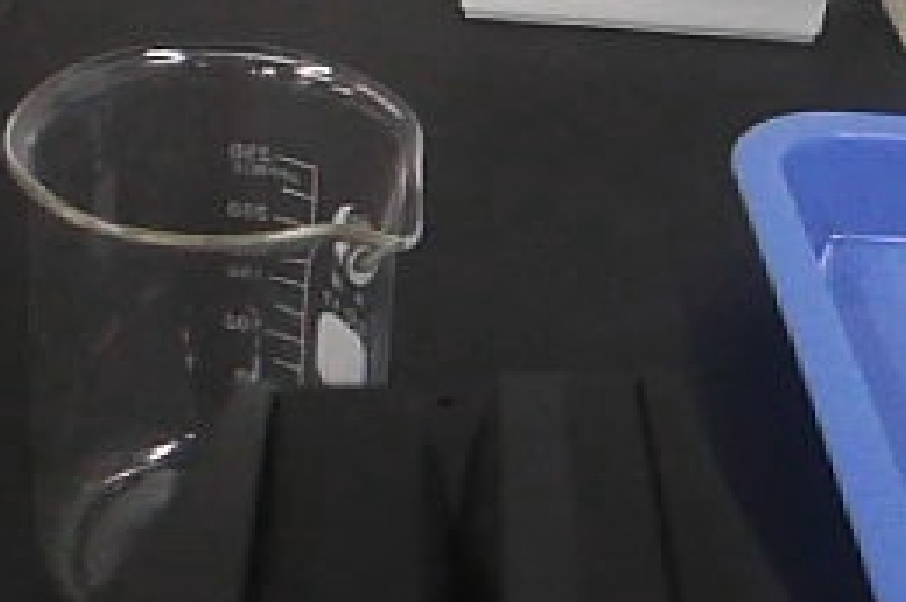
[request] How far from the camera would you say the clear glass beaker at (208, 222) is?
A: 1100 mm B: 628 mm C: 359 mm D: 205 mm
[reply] C
